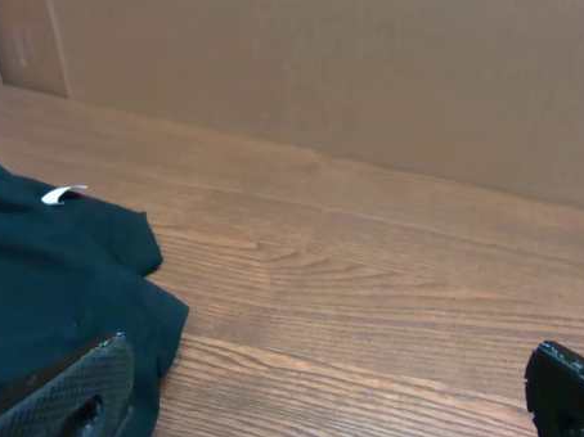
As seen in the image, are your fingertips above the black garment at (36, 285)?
No.
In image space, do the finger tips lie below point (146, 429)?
No.
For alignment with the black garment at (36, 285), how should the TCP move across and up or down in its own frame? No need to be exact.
Left by 173 mm, down by 75 mm.
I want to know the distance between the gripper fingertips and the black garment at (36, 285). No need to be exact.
227 mm.
